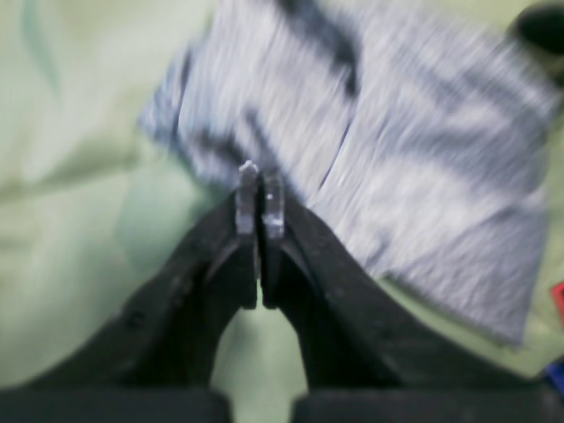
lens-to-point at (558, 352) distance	244 mm
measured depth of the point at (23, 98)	175 mm
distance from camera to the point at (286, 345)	186 mm
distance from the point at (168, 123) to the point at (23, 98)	82 mm
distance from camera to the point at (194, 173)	192 mm
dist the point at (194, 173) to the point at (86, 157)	62 mm
